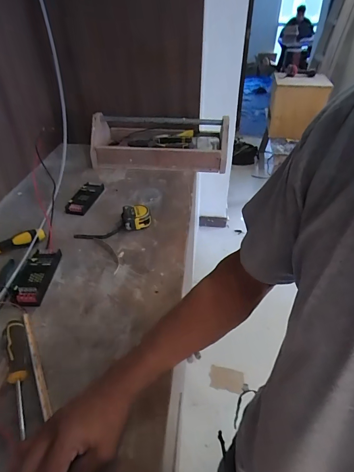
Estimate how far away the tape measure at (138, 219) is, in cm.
77.3
